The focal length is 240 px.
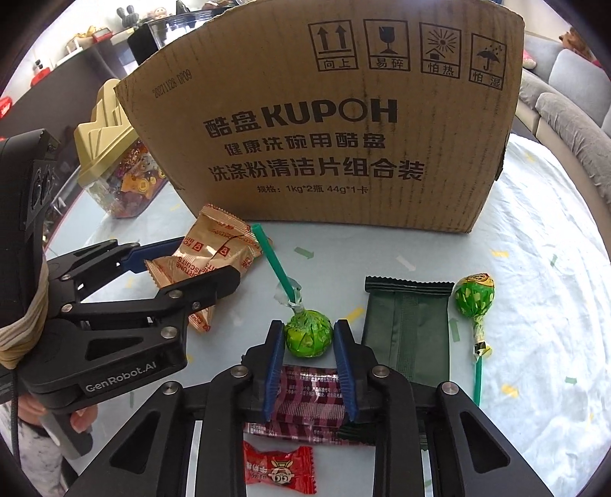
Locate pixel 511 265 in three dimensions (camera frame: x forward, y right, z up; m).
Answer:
(0.120, 0.143, -0.002)

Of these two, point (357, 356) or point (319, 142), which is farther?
point (319, 142)

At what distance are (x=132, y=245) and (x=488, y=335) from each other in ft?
0.794

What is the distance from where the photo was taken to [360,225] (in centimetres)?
16.4

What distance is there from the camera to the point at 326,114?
3.69 inches

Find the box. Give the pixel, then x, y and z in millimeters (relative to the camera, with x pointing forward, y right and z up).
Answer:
(325, 134), at (104, 8, 64)

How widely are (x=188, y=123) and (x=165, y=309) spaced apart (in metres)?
0.105

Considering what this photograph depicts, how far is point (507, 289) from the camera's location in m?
0.113

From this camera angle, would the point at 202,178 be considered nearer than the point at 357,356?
No

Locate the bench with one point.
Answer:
(535,268)

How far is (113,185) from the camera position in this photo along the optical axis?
0.212 meters

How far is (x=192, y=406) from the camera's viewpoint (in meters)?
0.061

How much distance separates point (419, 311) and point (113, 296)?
27.4 cm

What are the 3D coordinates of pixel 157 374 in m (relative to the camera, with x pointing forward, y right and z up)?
(0.073, -0.061, -0.045)

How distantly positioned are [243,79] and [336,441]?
0.179 m

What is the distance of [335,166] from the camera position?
0.396ft

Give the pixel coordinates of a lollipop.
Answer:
(308,333)

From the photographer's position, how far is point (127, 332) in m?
0.071

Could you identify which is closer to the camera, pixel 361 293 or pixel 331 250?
pixel 361 293

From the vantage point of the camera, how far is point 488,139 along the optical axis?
7.6 centimetres
